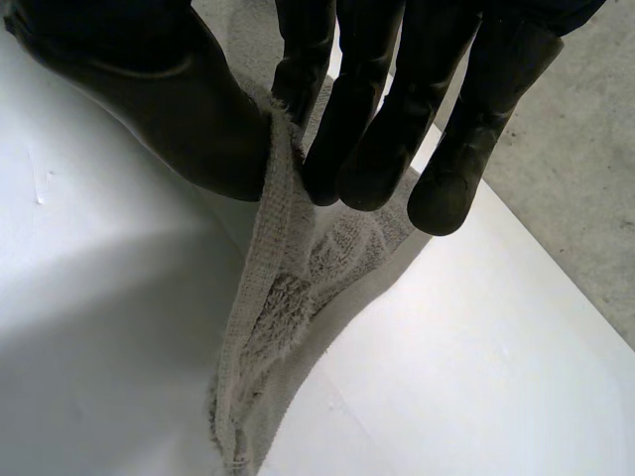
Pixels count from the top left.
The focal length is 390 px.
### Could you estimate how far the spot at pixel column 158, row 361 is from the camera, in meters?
Approx. 0.157 m

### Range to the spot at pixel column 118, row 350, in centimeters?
Approx. 15.1 cm

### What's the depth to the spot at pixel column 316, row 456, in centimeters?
Approx. 17.7 cm

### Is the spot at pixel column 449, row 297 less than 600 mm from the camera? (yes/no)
Yes

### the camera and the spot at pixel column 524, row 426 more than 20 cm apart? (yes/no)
Yes

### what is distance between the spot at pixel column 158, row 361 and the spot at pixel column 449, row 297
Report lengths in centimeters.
Approx. 24.7 cm

